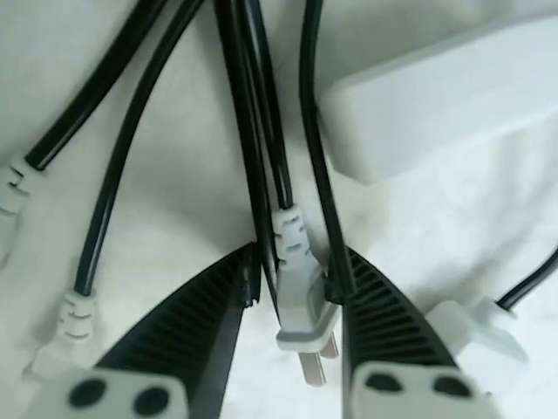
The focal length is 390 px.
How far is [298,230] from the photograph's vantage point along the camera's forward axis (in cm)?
10.6

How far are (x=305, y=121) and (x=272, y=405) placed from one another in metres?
0.103

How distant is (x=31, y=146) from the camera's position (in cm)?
10.2

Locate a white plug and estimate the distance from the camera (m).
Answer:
(301, 305), 0.103 m

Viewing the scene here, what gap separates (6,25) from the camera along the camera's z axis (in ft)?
0.299

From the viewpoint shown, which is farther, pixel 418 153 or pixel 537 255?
pixel 537 255

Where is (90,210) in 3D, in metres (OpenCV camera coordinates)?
(-0.055, 0.000, 0.110)

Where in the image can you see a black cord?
(309, 87)

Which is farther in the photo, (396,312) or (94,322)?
(94,322)

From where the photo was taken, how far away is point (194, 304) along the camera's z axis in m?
0.101

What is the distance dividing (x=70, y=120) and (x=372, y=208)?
82 millimetres

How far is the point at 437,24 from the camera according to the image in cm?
9.4

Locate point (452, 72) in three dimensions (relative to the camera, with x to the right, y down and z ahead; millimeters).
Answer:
(29, -24, 69)

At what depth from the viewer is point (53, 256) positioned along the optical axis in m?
0.115

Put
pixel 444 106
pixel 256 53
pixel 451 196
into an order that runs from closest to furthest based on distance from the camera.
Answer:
pixel 444 106 < pixel 256 53 < pixel 451 196

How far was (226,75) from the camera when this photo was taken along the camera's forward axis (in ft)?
0.317

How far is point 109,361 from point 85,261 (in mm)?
39

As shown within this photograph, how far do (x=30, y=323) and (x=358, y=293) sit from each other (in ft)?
0.339

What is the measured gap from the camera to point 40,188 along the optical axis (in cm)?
10.7
